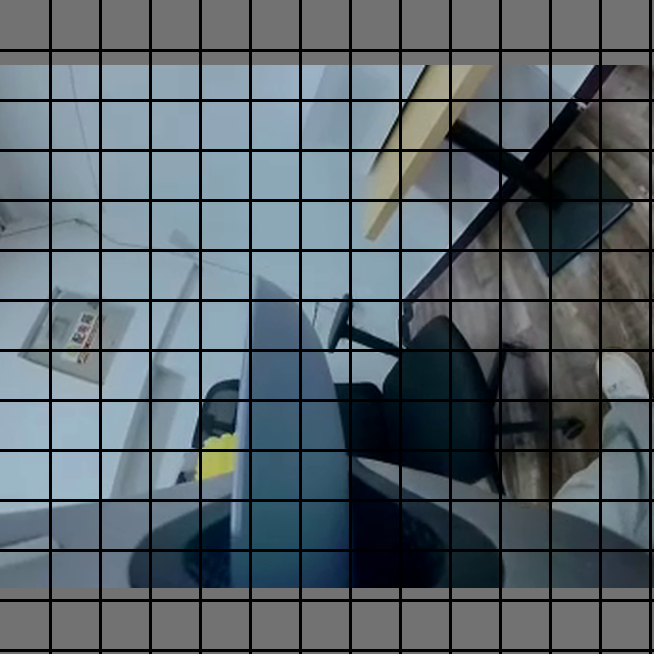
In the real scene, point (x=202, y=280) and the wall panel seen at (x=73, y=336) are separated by 0.85 m, point to point.
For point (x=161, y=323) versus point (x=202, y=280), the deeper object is point (x=202, y=280).
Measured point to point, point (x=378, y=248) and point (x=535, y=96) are 1.04 m apart.
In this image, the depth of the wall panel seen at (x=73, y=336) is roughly 1.32 m.
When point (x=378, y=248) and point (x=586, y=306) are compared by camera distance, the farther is point (x=378, y=248).
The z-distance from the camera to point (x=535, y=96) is 0.75 m.
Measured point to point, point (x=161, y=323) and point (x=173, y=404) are 0.46 m apart.
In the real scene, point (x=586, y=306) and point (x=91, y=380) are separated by 2.17 m, point to point.
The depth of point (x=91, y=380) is 1.24 m.
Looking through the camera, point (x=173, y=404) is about 1.36 m away.
